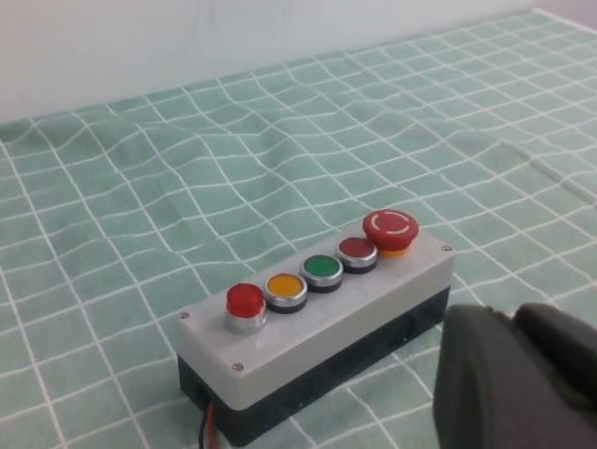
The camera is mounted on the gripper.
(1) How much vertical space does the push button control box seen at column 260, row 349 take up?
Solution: 0.085 meters
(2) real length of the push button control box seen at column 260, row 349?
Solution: 0.210 meters
